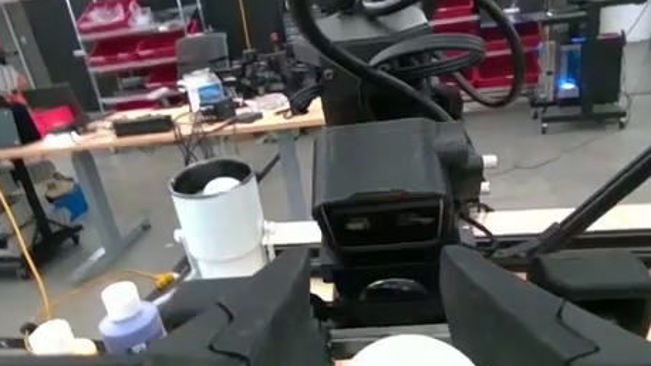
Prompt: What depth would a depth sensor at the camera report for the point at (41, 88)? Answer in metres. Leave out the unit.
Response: 2.46

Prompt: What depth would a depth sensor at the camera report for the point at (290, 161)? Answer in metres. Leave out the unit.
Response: 2.58

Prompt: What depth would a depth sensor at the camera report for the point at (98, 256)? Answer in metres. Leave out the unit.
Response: 2.72

